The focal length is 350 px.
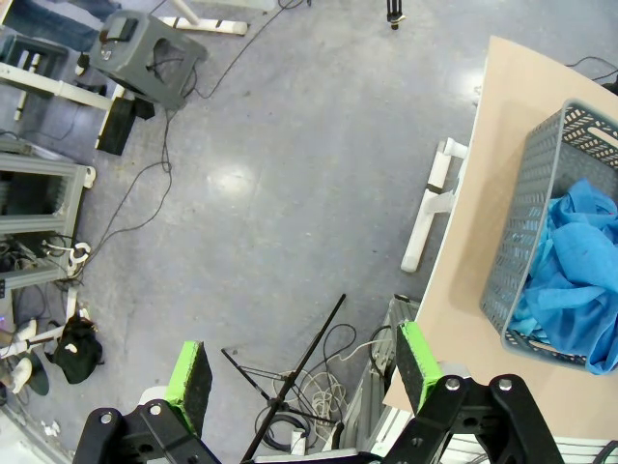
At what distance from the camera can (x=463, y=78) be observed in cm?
122.6

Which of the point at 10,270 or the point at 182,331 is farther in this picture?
the point at 10,270

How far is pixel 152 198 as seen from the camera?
151.2 cm

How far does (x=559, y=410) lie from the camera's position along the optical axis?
43.4cm

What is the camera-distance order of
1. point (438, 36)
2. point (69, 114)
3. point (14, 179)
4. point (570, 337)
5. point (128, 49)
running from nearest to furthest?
point (570, 337) → point (128, 49) → point (438, 36) → point (14, 179) → point (69, 114)

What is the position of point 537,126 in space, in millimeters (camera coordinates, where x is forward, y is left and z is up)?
(384, -311, 145)

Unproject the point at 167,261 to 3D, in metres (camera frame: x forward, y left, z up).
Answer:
(1.512, 0.639, -0.129)

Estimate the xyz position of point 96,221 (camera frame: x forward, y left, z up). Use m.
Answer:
(1.592, 1.100, 0.060)

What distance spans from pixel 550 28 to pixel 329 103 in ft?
3.73

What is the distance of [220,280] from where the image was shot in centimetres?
146.3

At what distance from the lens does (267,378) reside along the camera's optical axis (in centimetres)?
144.9

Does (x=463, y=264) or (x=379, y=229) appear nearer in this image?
(x=463, y=264)

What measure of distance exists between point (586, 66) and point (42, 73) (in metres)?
3.08

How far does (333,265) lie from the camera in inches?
53.85

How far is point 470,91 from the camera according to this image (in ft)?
4.02

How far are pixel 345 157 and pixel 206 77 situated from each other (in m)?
0.74

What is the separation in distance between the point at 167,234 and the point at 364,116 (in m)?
1.00

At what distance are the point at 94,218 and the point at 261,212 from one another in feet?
3.10

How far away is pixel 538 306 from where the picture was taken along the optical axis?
31.3cm

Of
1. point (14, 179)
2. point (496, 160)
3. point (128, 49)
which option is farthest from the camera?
point (14, 179)

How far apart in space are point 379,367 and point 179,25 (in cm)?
174.1

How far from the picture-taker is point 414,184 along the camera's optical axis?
1.29 m

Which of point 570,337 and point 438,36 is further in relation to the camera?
point 438,36
